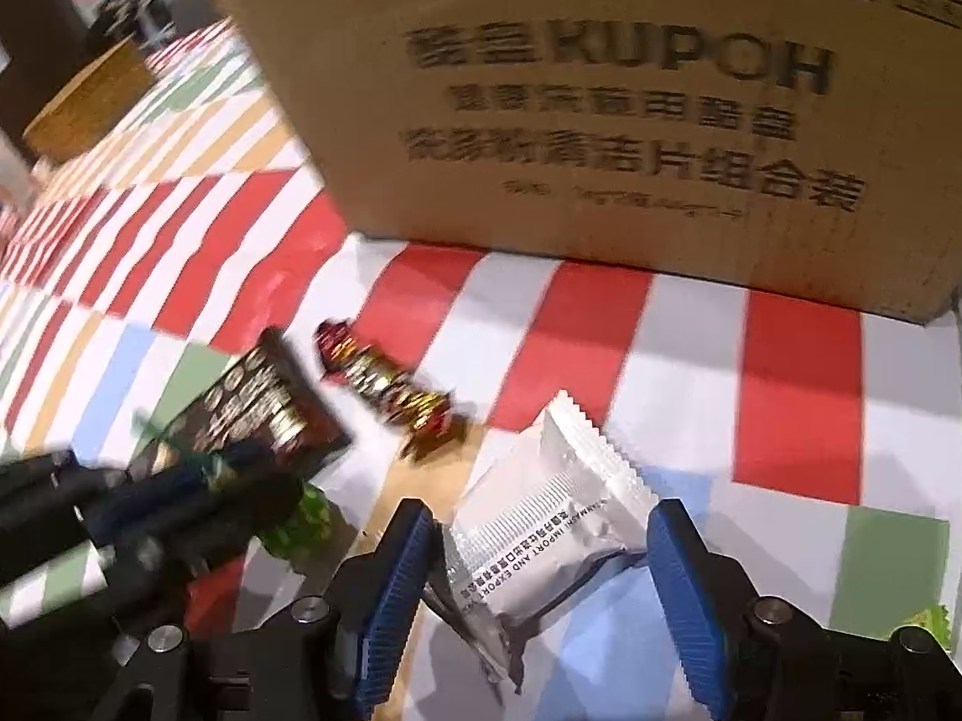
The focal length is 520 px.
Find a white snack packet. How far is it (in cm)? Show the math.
Location: (563, 504)
Opposite edges: (478, 480), (583, 582)
Size in the image = √((583 − 478)² + (582 − 480)²) = 146 px
True size ≈ 3.8 cm
Distance from the camera = focal length × true size ÷ size in the image = 520 × 3.8 ÷ 146 = 13.5 cm
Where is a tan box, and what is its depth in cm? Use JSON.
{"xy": [758, 42], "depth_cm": 8.6}
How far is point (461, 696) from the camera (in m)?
0.121
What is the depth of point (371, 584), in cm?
8.7
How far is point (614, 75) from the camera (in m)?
0.107
